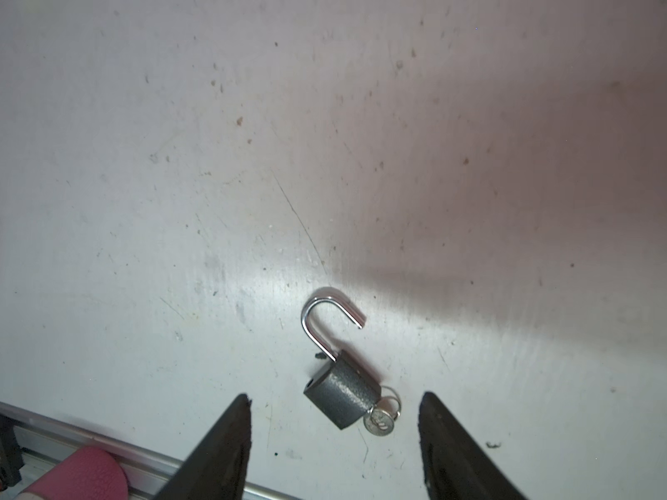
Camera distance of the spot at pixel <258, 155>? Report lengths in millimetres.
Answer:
Roughly 136mm from the viewpoint.
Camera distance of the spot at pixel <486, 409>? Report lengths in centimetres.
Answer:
14.1cm from the camera.
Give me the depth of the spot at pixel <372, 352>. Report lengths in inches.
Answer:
The spot at pixel <372, 352> sits about 5.8in away.
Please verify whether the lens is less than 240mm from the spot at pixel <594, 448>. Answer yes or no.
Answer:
Yes
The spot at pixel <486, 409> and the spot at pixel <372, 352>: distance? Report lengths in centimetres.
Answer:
Roughly 6.1cm in a straight line.
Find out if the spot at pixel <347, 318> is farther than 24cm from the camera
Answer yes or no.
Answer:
No
